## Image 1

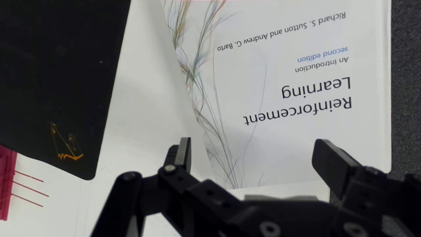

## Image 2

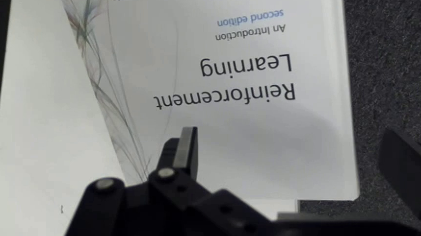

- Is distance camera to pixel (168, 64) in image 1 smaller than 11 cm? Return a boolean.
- false
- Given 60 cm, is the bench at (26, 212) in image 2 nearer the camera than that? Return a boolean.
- true
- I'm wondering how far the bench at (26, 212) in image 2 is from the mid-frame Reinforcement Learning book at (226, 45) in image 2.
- 35.5 cm
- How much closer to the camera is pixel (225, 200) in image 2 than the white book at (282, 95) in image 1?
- 12.1 cm
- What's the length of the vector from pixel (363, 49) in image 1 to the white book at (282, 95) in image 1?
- 7.5 cm
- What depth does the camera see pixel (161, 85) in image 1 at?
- 27.9 cm
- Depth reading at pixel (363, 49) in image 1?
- 19.0 cm
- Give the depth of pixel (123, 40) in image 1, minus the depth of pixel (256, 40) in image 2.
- 6.5 cm
